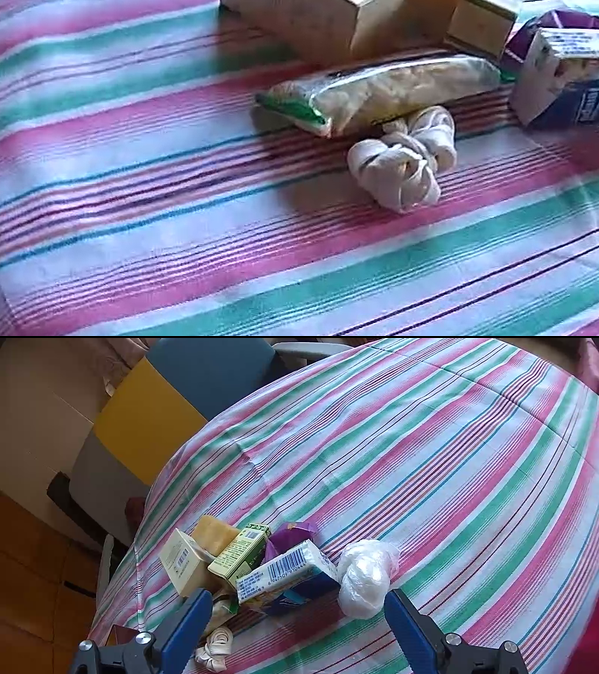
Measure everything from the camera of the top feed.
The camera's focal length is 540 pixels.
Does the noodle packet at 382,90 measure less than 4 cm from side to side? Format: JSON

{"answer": true}

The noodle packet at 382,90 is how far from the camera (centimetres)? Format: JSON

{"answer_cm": 22.7}

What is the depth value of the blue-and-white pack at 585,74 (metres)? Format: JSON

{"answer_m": 0.244}

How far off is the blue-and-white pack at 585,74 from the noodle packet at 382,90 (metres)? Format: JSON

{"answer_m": 0.106}

